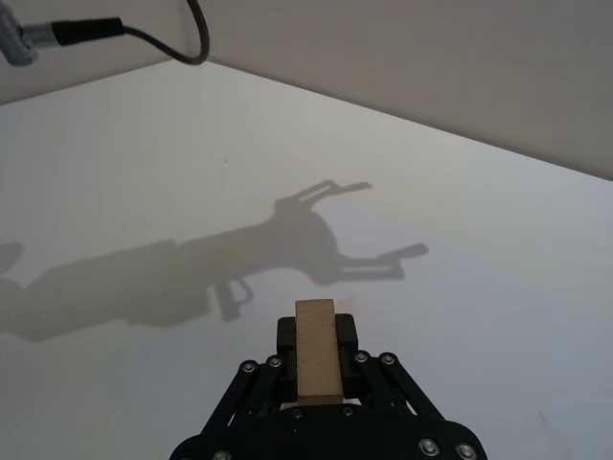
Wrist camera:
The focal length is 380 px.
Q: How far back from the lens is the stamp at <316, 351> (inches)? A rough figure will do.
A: 6 in
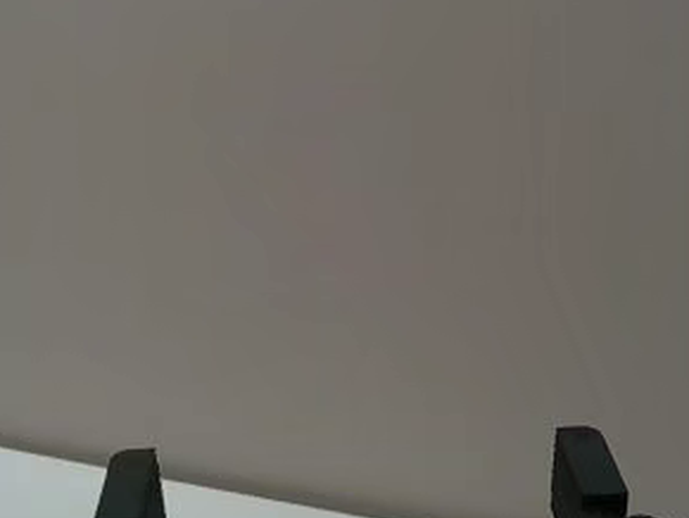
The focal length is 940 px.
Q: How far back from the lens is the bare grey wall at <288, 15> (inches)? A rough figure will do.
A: 15 in
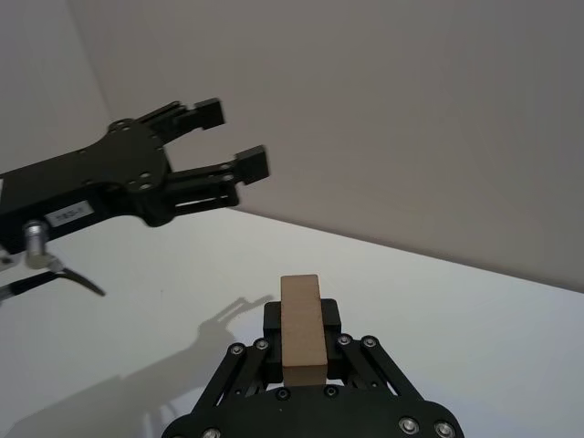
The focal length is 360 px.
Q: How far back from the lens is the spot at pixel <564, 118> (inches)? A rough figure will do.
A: 12 in
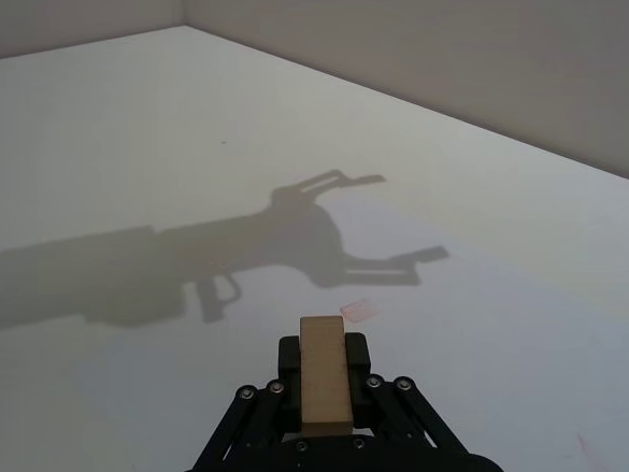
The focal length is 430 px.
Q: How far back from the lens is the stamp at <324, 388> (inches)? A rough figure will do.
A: 6 in
